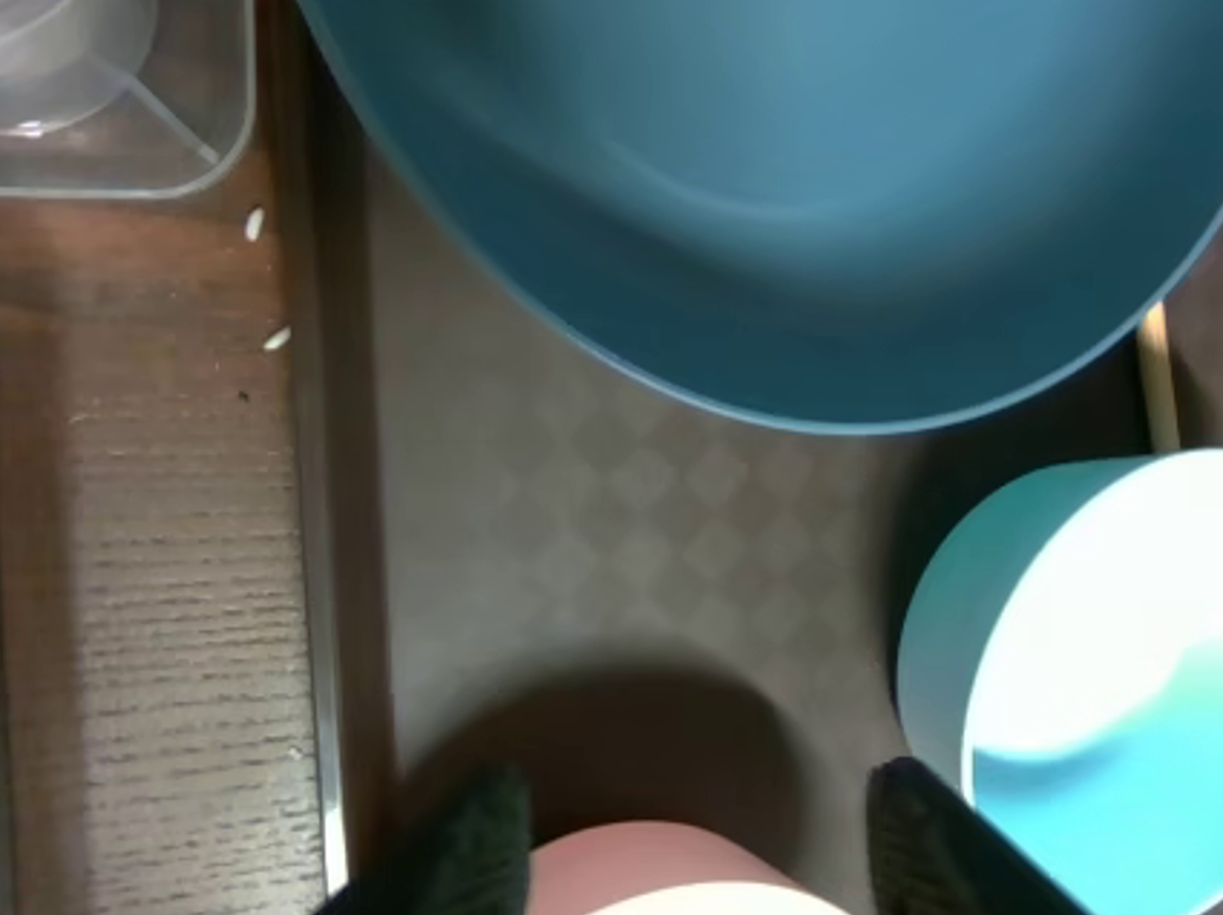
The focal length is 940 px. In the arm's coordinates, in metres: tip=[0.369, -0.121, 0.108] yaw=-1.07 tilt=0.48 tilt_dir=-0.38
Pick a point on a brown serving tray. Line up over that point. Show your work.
Brown serving tray: at (614, 565)
Spot straight below the gripper: (485, 554)
Offset right in the picture ≈ 0.029 m
Offset up in the picture ≈ -0.005 m
Picture right, in the arm's axes = (cos(yaw), sin(yaw)) = (cos(-1.07), sin(-1.07)) = (0.480, -0.877)
Picture up, in the arm's axes = (-sin(yaw), cos(yaw)) = (0.877, 0.480)
Move = offset right × picture right + offset up × picture up = 0.029 × (0.480, -0.877) + (-0.005) × (0.877, 0.480) = (0.010, -0.028) m
Goal = tip + move = (0.369, -0.121) + (0.010, -0.028) = (0.379, -0.149) m
Distance to move = √(0.010² + (-0.028)²) = 0.030 m
Lined up already (within 0.02 m)? 0.030 ≥ 0.02, so no
